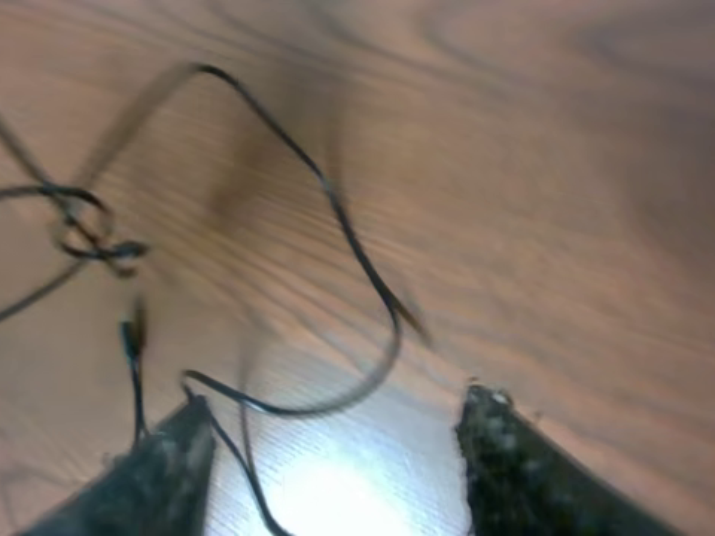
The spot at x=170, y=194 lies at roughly 39.0 centimetres from the camera.
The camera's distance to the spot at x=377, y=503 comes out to 30.0 centimetres.
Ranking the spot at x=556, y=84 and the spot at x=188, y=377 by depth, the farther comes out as the spot at x=188, y=377.
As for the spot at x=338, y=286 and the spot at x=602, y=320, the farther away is the spot at x=338, y=286.
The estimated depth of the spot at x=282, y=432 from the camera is 32.6 centimetres.
